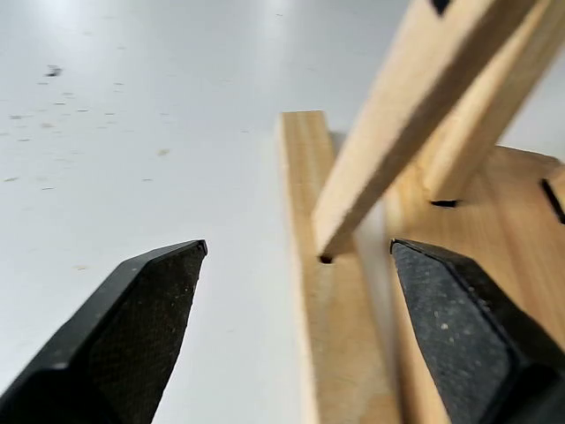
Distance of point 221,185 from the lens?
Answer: 17.5 cm.
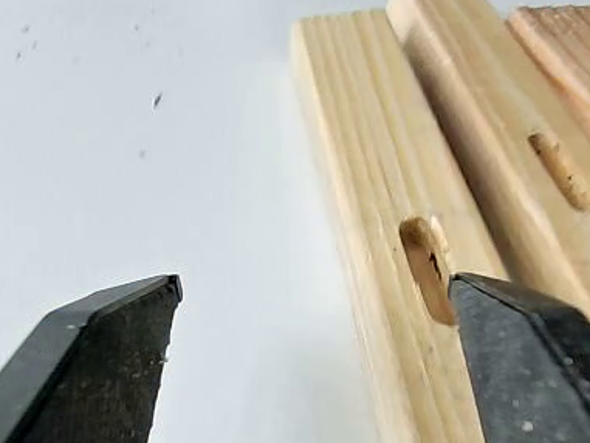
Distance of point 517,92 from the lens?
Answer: 15.8 cm.
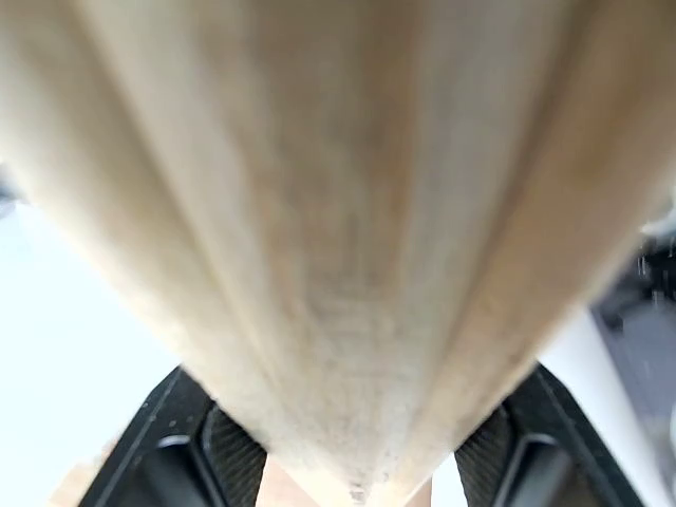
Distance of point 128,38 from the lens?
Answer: 3.3 cm.
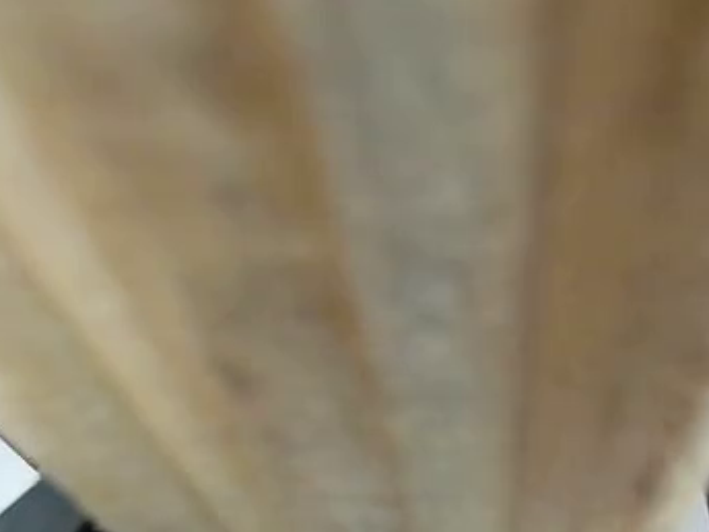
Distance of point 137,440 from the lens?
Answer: 5.8 cm.
